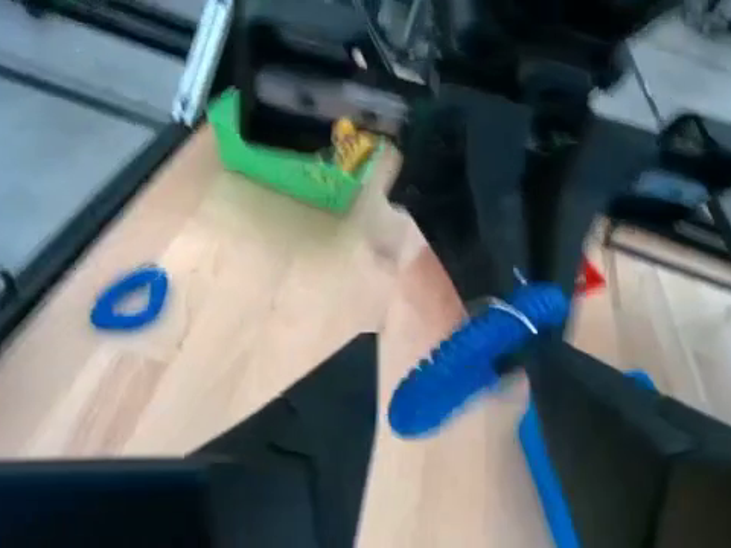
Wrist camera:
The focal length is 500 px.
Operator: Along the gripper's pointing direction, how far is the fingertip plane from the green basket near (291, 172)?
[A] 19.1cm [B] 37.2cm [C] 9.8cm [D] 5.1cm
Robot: B
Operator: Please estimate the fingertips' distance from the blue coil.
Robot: 0.5cm.
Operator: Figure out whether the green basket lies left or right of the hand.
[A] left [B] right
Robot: A
